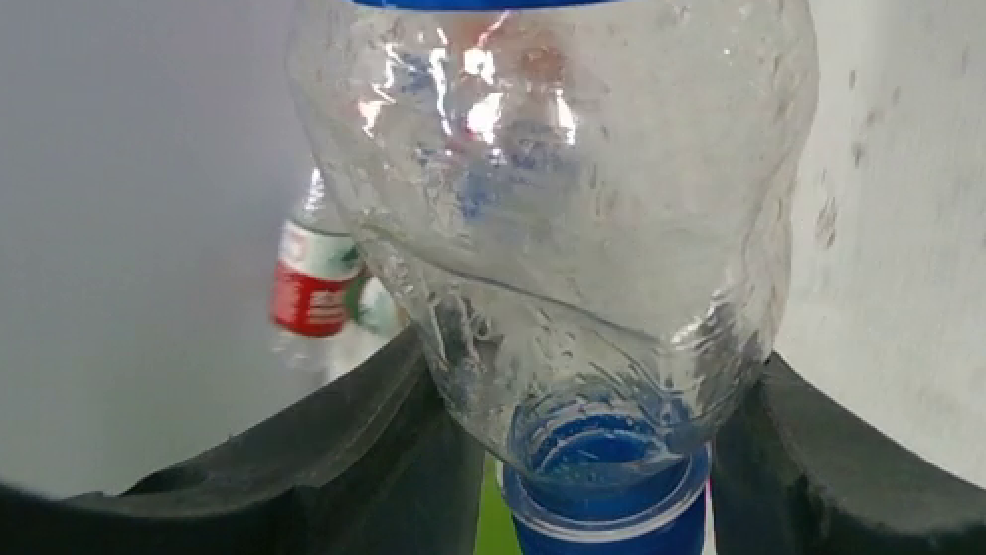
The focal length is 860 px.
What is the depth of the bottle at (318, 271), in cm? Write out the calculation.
Real span ≈ 5.9 cm
Edges: (277, 265), (354, 278)
Span in the image = sqrt((354 - 277)^2 + (278 - 265)^2) = 78 px
Depth = focal length * real span / span in the image = 860 * 5.9 / 78 = 65.1 cm
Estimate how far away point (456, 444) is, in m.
0.115
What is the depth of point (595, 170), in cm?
8.3
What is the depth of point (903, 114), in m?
0.363
